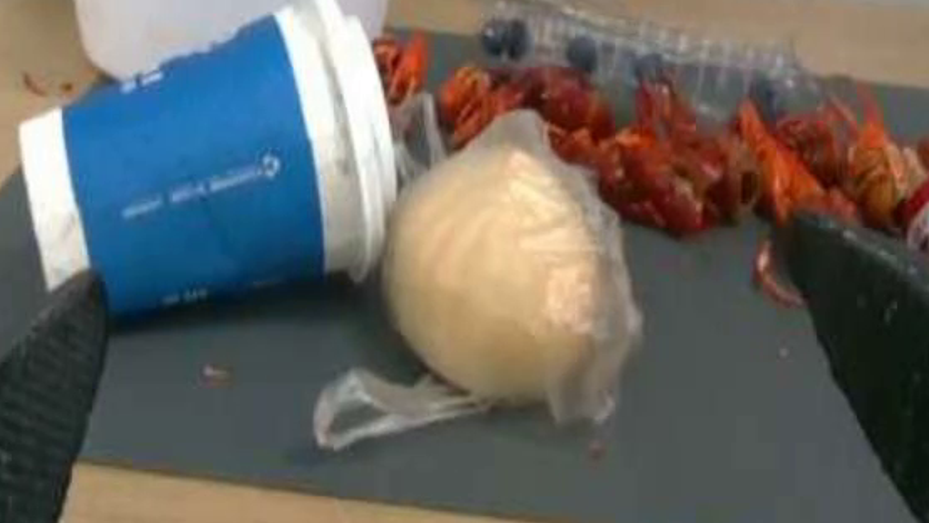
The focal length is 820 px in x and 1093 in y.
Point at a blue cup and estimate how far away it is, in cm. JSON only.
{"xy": [208, 153], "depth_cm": 28.2}
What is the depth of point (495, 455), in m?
0.263
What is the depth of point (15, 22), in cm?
55.6
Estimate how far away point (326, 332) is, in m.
0.307
